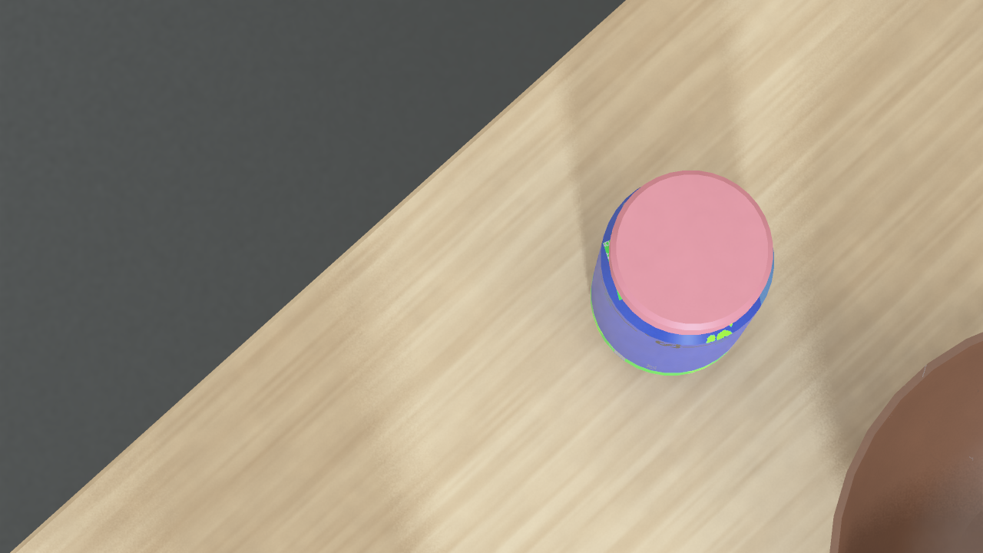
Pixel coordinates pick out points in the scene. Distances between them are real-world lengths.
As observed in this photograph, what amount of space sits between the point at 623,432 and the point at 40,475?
0.739 m

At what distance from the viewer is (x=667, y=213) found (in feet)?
2.873

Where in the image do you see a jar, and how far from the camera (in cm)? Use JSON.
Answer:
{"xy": [681, 272], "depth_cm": 87.2}

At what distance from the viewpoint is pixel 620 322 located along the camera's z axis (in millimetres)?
905

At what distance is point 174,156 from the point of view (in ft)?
5.436

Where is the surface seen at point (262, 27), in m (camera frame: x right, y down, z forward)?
(-0.155, -0.168, 1.673)

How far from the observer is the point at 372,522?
0.964 metres

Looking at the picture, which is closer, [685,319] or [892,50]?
[685,319]

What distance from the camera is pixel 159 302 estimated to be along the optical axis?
1.640 m

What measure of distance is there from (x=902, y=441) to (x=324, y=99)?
2.627 ft

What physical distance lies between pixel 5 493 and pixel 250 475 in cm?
69.1

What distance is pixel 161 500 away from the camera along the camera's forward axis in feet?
3.166

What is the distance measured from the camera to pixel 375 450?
969 mm

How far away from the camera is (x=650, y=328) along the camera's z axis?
2.909ft

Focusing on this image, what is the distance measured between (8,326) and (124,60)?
19.5cm

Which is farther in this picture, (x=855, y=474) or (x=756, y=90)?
(x=756, y=90)

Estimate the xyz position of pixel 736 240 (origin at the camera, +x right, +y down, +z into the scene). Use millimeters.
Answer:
(87, -13, 874)

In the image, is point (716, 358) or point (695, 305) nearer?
point (695, 305)
